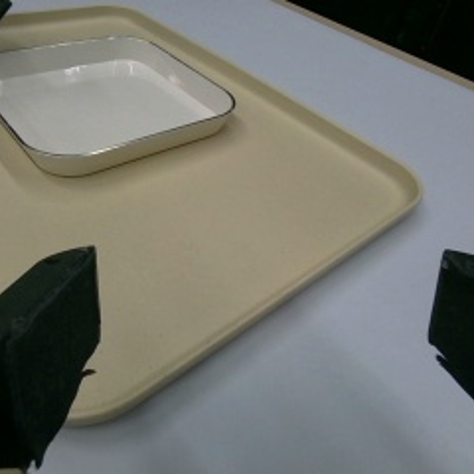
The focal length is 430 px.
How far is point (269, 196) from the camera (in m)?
0.27
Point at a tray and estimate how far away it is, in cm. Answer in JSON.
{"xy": [99, 101], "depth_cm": 32.2}
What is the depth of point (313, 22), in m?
0.54
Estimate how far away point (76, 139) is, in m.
0.28
